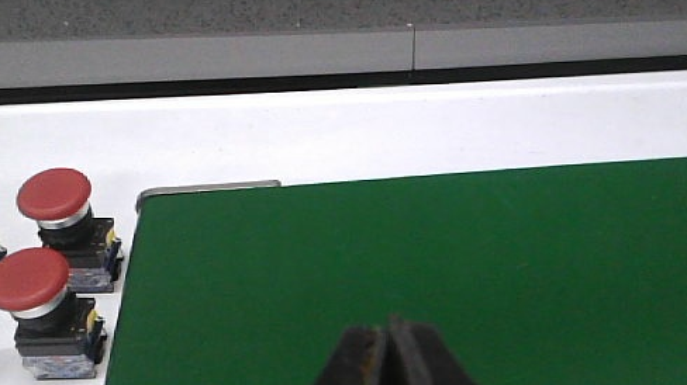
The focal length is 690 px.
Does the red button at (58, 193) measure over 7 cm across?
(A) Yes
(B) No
B
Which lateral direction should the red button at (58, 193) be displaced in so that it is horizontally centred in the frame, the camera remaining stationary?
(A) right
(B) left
A
